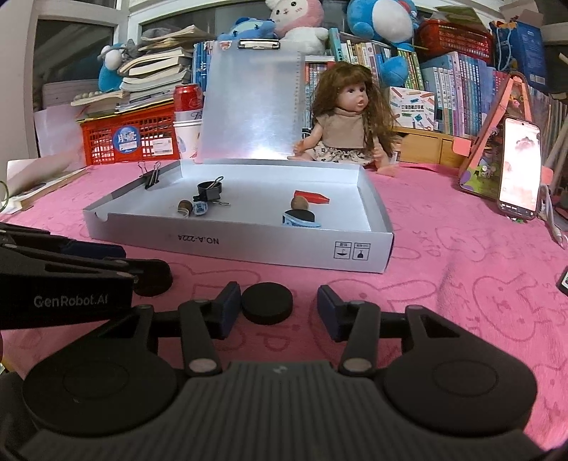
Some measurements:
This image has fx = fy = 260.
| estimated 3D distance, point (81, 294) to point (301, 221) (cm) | 21 |
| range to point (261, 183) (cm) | 39 |
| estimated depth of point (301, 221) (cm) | 26 |
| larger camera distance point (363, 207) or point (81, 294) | point (363, 207) |
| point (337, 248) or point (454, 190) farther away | point (454, 190) |
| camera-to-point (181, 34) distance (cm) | 49 |
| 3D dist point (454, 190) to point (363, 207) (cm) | 25 |
